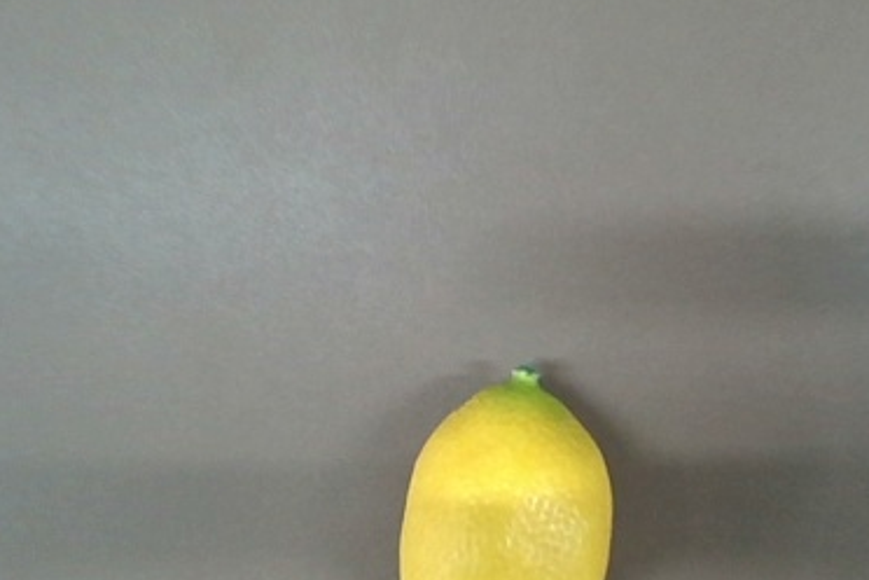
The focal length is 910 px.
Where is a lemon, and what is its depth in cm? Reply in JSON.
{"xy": [503, 548], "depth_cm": 24.6}
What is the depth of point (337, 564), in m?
0.306
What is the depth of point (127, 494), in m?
0.301
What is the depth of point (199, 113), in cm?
28.6
